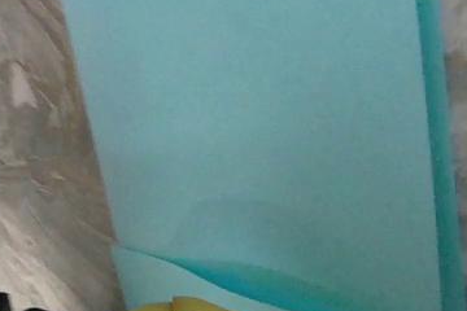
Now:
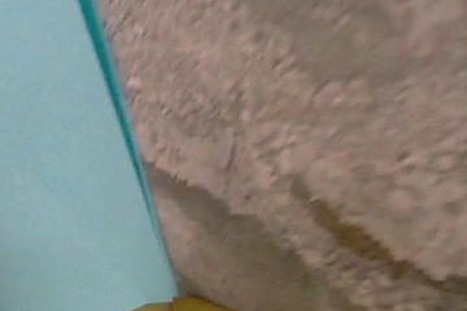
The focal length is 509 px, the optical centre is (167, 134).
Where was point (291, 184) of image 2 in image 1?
out of view
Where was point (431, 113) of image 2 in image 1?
out of view
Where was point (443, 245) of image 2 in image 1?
out of view
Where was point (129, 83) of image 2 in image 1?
out of view
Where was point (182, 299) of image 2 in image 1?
on the gripper
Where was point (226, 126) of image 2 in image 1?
out of view
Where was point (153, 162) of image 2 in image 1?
out of view
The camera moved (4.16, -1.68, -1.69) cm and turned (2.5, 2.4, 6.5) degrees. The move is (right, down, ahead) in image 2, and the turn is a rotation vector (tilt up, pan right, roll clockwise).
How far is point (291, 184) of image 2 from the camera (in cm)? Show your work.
Same point in image 1: out of view, so can't triangulate
Depth ~ 6.8 cm
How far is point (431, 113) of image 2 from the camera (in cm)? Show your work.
Same point in image 1: out of view, so can't triangulate
Depth ~ 5.2 cm
